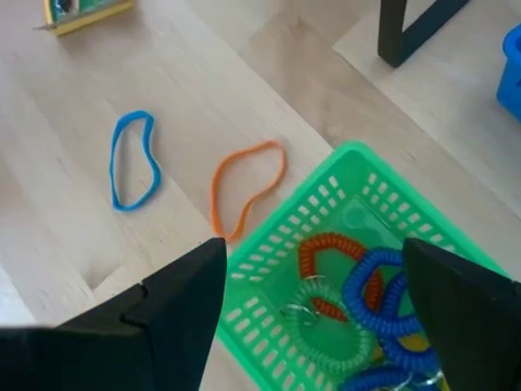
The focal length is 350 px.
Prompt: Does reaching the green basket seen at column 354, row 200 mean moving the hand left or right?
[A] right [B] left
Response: A

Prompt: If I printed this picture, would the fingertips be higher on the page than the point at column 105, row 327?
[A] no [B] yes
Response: B

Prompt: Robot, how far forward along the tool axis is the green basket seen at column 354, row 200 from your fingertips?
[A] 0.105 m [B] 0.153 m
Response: A

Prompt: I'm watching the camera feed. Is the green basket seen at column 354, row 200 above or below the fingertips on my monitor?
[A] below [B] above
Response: B

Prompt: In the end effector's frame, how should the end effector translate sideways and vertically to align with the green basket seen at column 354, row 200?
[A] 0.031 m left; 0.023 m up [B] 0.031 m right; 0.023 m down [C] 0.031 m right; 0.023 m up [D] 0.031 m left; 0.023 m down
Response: B

